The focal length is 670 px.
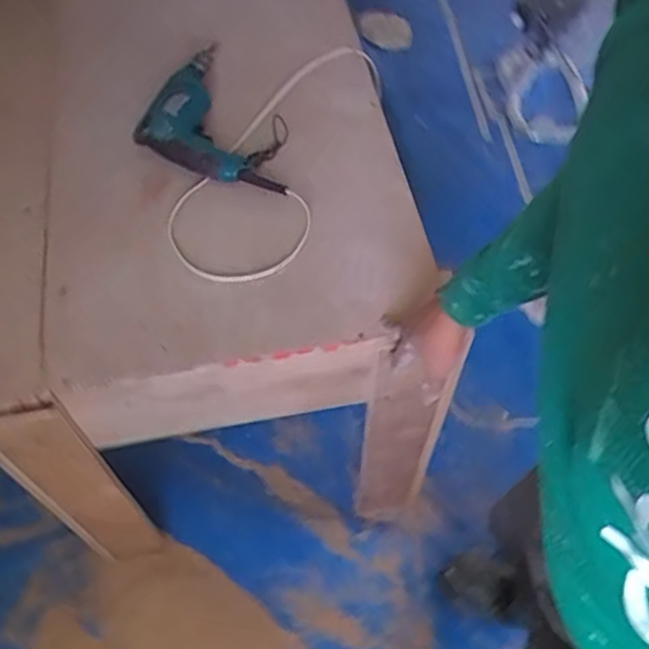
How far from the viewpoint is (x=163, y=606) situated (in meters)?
1.321

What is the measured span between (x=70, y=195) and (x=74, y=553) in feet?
2.501

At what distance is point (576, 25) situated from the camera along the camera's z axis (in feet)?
5.928

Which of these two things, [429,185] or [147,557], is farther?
[429,185]

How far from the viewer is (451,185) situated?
1.868 metres

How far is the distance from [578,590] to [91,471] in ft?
2.751

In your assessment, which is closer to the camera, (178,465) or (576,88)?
(178,465)

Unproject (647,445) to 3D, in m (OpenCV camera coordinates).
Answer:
(0.112, 0.042, 0.234)

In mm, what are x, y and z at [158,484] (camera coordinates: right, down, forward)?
(-315, 303, 1279)

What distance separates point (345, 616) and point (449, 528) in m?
0.293

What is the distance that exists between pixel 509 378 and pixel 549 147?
2.716ft

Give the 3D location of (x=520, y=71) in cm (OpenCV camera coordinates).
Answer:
(63.3, -81.8, 218.1)

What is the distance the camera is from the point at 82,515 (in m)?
1.154

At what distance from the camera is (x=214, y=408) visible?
94.1 cm

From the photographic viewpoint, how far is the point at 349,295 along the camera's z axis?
0.884m

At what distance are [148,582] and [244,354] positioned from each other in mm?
729

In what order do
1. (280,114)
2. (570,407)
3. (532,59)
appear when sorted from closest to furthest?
(570,407), (280,114), (532,59)

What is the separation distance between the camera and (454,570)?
1.381 meters

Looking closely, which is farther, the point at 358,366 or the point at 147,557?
the point at 147,557

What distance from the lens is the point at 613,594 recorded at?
355 millimetres

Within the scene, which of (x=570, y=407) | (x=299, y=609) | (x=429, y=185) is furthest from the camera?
(x=429, y=185)

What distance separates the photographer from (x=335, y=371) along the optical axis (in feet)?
2.978

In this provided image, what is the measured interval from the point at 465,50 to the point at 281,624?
5.809 feet
